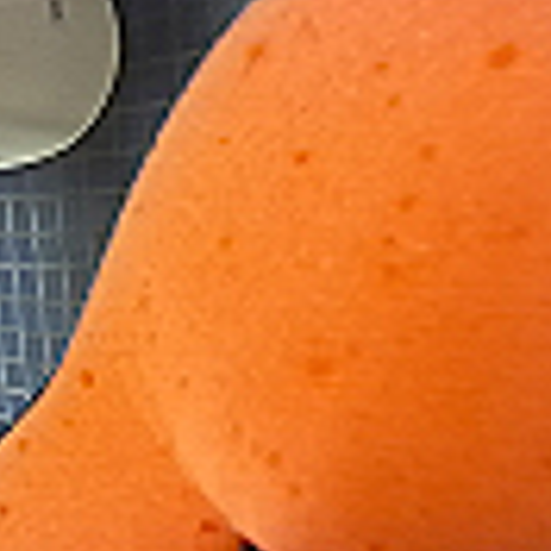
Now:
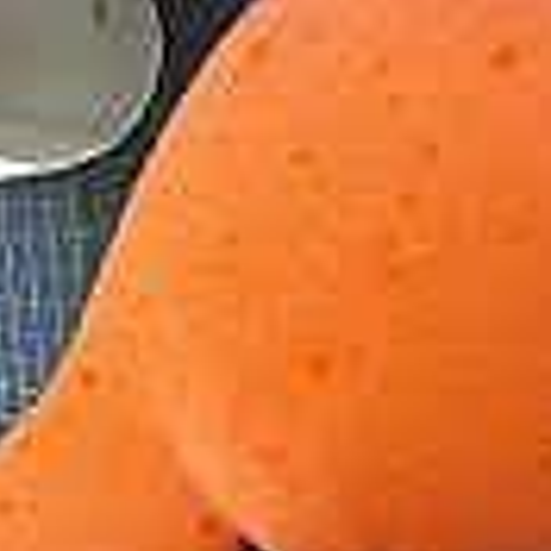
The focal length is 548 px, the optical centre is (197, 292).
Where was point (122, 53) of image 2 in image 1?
[79, 49]
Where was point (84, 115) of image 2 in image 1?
[42, 111]
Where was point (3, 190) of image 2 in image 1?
out of view
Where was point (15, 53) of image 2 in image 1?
out of view
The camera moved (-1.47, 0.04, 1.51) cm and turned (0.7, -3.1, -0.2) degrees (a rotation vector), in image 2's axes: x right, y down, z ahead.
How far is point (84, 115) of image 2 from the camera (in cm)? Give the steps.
In image 1: (42, 111)
Lens distortion: small
With the camera's turn undone = (42, 111) rotated by (-0.7, 3.1, 0.2) degrees = (75, 120)
Shift in x = 75 - 84 = -9 px, too small to triangulate
Depth ≈ 67.8 cm
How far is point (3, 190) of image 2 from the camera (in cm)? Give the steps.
In image 1: out of view, so can't triangulate
Depth ≈ 90.9 cm
